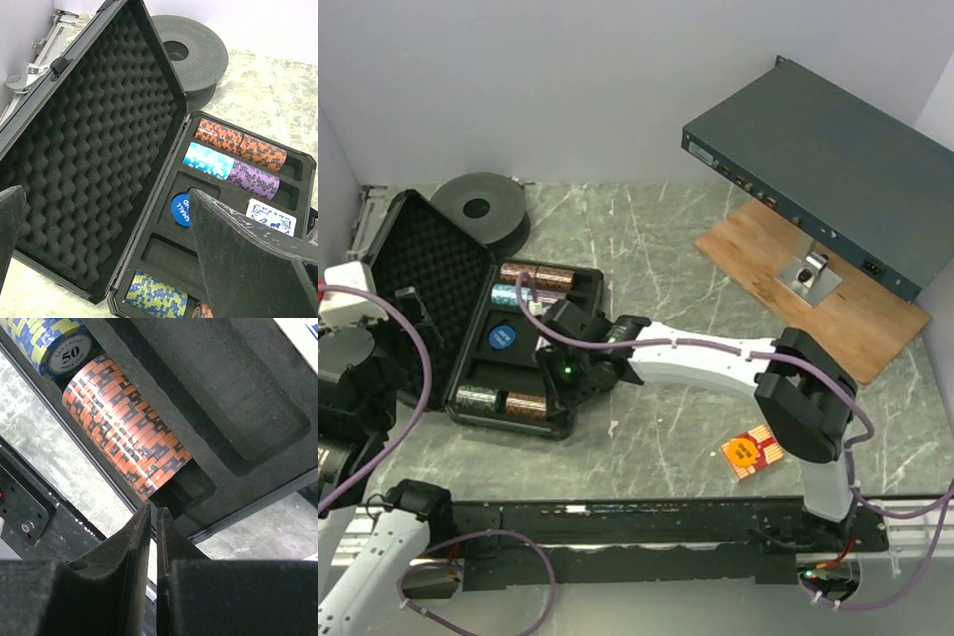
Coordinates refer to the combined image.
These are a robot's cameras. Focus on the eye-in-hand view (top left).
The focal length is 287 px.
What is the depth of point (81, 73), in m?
0.320
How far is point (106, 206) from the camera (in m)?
0.366
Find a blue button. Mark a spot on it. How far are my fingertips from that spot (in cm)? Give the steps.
Where the fingertips would meet: at (105, 194), depth ≈ 14.9 cm
Blue button: at (180, 208), depth ≈ 41.3 cm
Forward = object depth - fingertip depth = 41.3 - 14.9 = 26.4 cm
Right of the fingertips ≈ 9.8 cm
Down from the fingertips ≈ 5.1 cm
Total distance = sqrt(forward^2 + right^2 + down^2) = sqrt(26.4^2 + 9.8^2 + 5.1^2) = 28.6 cm
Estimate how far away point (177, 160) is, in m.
0.430
